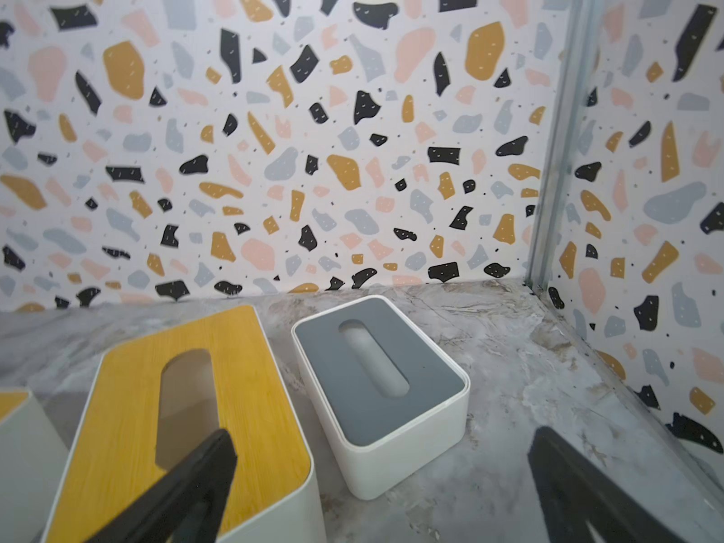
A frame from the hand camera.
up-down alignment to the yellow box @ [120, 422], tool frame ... 3.5 inches down
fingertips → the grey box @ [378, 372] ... 7.9 inches
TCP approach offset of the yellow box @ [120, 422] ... 3.0 inches
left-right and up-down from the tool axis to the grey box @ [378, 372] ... 0.3 inches left; 4.9 inches down
